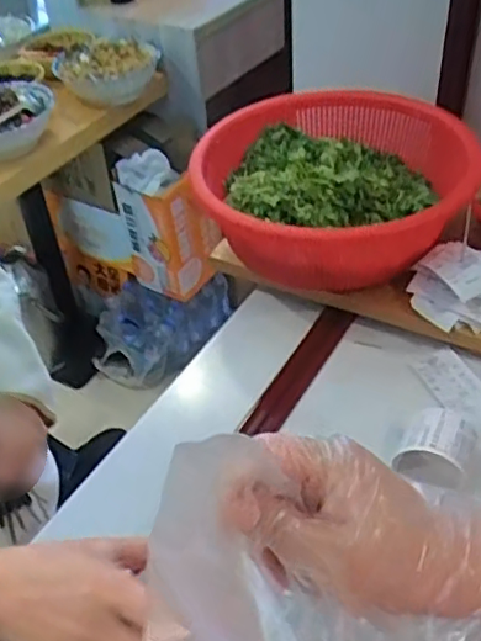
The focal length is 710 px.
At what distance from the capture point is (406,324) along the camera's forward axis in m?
0.77

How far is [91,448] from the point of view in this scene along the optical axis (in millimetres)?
1563

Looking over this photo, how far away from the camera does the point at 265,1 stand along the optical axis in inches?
45.03

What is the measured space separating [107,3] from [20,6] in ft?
2.86

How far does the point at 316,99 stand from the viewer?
0.82 metres

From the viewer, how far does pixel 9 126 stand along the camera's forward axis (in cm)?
120.2

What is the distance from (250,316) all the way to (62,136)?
711 millimetres

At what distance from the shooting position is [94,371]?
1769 mm

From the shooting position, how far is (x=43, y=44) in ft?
4.55

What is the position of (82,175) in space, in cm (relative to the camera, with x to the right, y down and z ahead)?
(-33.8, -30.7, 153.2)

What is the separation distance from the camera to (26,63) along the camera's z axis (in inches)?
54.31

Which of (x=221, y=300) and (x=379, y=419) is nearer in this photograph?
(x=379, y=419)

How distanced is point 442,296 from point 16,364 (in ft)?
1.43

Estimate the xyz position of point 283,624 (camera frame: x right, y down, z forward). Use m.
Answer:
(0.019, 0.134, 0.306)

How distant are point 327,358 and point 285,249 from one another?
0.458 feet

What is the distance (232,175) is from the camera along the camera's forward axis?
2.727 ft

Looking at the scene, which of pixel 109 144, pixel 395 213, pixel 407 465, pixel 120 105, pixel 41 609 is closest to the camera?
pixel 41 609

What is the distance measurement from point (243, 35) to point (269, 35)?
63 mm

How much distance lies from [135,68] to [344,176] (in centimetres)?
62.2

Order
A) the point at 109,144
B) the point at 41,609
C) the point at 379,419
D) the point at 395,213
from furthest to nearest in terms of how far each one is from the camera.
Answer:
the point at 109,144
the point at 395,213
the point at 379,419
the point at 41,609

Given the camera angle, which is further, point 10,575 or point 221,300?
point 221,300

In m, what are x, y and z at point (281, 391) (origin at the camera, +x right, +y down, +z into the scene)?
(0.045, 0.078, 0.782)

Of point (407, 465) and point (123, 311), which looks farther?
point (123, 311)
